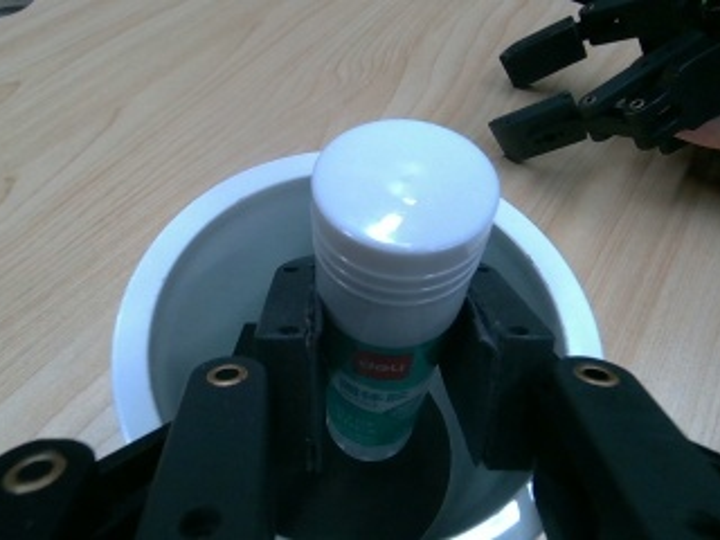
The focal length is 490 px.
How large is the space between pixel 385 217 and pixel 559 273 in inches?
1.80

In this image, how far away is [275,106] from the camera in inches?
10.39

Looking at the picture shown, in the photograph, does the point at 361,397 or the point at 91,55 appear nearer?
the point at 361,397

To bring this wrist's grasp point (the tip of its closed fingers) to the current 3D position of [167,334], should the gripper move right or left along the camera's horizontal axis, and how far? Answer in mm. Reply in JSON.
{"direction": "left", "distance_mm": 41}

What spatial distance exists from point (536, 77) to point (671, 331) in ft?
0.52

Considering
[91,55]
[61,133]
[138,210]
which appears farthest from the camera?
[91,55]

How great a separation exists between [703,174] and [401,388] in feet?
0.81

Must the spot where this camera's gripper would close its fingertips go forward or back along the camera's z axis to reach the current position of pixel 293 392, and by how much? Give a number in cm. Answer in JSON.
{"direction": "back", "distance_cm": 3.8}

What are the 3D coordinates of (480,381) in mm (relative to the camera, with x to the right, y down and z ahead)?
(19, 18, 80)

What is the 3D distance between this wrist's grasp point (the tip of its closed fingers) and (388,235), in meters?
0.05

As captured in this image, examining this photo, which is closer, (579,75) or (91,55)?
(91,55)

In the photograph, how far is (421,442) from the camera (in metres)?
0.13

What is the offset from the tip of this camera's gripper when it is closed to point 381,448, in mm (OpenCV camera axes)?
(2, 34, 1)

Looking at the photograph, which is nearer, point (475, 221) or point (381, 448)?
point (475, 221)

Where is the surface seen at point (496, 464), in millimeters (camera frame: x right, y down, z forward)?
(22, 31, 80)

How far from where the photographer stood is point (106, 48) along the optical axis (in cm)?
28.3

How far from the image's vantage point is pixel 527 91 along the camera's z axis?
0.950 ft

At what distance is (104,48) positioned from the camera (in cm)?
28.3

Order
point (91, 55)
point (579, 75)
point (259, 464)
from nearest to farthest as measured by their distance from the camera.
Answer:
point (259, 464) < point (91, 55) < point (579, 75)

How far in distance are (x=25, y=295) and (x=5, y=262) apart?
2.1 centimetres

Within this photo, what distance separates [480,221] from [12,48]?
0.33 metres

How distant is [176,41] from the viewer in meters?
0.29

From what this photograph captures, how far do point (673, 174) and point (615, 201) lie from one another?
42mm

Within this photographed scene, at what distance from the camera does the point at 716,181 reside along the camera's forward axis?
10.10 inches

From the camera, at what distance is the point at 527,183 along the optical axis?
246 millimetres

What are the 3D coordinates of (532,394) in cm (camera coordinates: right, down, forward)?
(2.6, 1.9, 7.6)

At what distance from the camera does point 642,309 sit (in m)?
0.21
